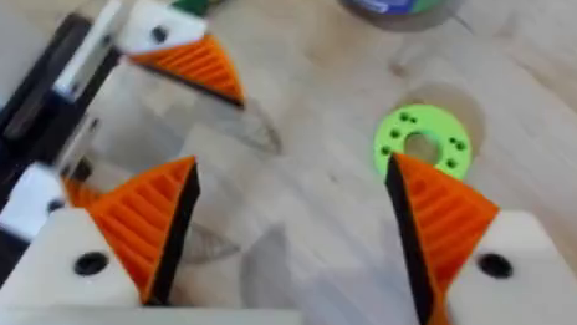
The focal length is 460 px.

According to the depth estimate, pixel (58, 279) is 4.4 in from the camera.
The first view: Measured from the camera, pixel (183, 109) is 18.6 in away.
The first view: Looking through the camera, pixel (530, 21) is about 18.2 in away.
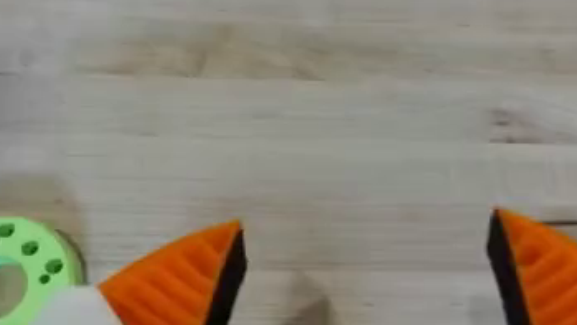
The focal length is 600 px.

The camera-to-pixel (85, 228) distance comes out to 15.7 in.
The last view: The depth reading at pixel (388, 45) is 17.5 in.
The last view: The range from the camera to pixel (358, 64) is 17.3 in.
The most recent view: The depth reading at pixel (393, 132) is 16.4 in.
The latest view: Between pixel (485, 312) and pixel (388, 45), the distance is 8.0 in.
